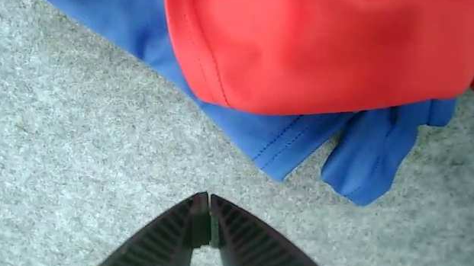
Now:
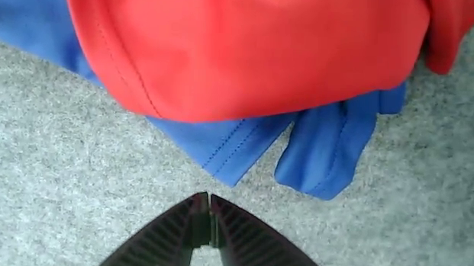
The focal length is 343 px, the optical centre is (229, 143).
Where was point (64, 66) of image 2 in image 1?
[131, 53]
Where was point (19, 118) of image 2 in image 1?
[77, 98]
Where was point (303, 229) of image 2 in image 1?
[335, 232]
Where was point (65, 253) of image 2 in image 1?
[101, 233]
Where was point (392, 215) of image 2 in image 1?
[423, 227]
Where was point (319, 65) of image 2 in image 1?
[390, 69]
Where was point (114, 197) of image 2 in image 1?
[157, 183]
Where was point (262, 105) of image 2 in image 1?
[328, 102]
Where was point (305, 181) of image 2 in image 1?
[346, 184]
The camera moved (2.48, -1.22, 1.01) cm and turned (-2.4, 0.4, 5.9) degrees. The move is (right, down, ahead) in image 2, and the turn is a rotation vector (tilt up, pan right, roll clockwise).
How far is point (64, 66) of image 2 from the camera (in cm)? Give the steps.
Same point in image 1: (131, 53)
Lens distortion: small
With the camera's turn undone = (131, 53) rotated by (2.4, -0.4, -5.9) degrees = (118, 48)
Shift in x = 118 − 64 = 54 px
Pixels from centre = 118 − 229 = -111 px
Depth = (focal length × move right − pixels from centre × move ahead) / shift = (343 × 2.48 − (-111) × 1.01) / 54 = (850.64 − (-112.11)) / 54 = 962.75 / 54 = 17.8 cm
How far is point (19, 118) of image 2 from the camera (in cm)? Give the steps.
Same point in image 1: (77, 98)
Lens distortion: small
With the camera's turn undone = (77, 98) rotated by (2.4, -0.4, -5.9) degrees = (69, 99)
Shift in x = 69 − 19 = 50 px
Pixels from centre = 69 − 229 = -160 px
Depth = (focal length × move right − pixels from centre × move ahead) / shift = (343 × 2.48 − (-160) × 1.01) / 50 = (850.64 − (-161.6)) / 50 = 1012.24 / 50 = 20.2 cm
